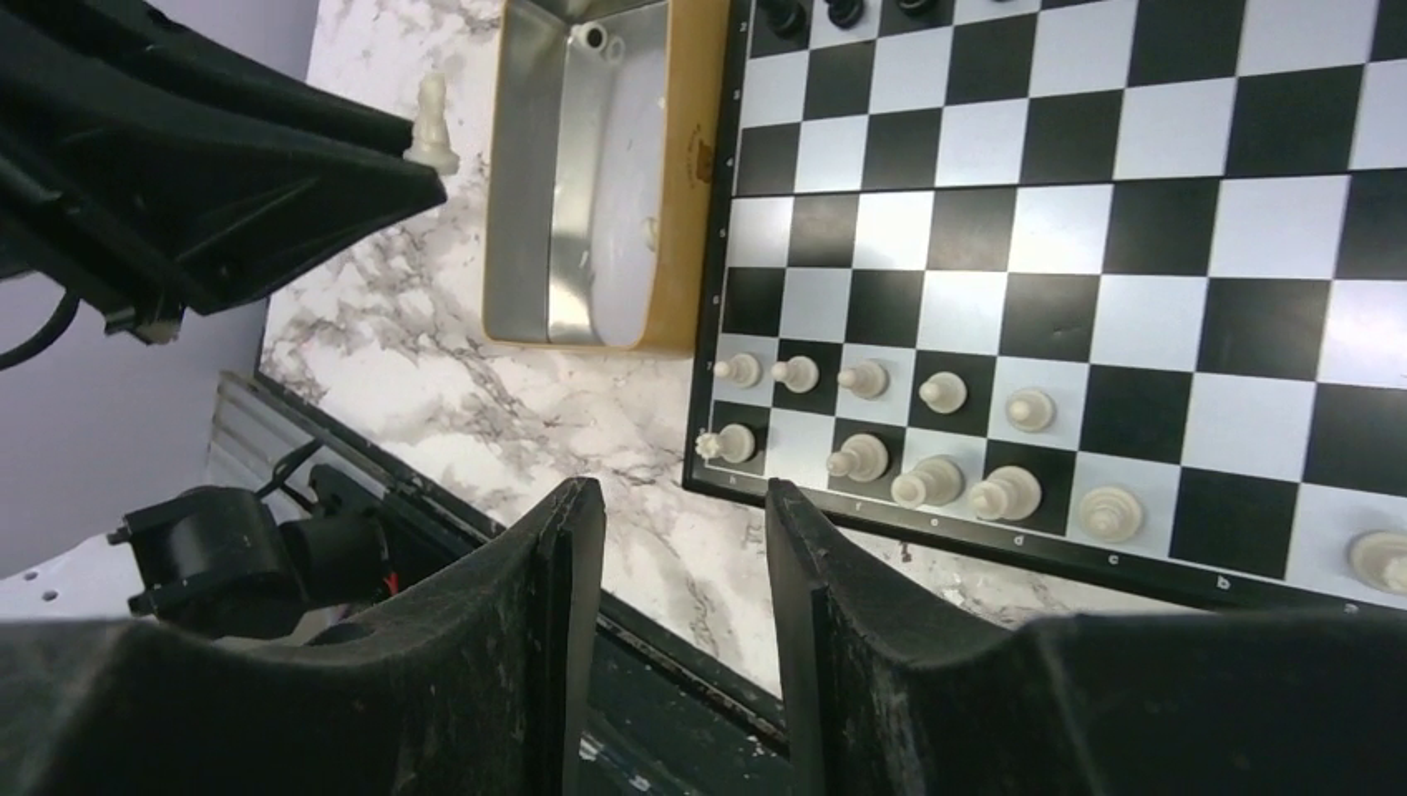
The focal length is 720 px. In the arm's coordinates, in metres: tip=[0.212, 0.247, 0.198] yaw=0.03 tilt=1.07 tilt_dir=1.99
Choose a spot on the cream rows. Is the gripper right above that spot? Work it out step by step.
Cream rows: at (929, 481)
Where the gripper would land: (925, 473)
Gap right in the image ≈ 0.001 m
Gap up in the image ≈ -0.003 m
Image right, in the arm's axes = (cos(yaw), sin(yaw)) = (cos(0.03), sin(0.03)) = (1.000, 0.030)
Image up, in the arm's axes = (-sin(yaw), cos(yaw)) = (-0.030, 1.000)
Move = gap right * image right + gap up * image up = 0.001 * (1.000, 0.030) + (-0.003) * (-0.030, 1.000) = (0.001, -0.003) m
Target = tip + move = (0.212, 0.247) + (0.001, -0.003) = (0.213, 0.244) m
Length of the move = sqrt(0.001^2 + (-0.003)^2) = 0.003 m
Lined up (within 0.02 m)? 0.003 < 0.02, so yes
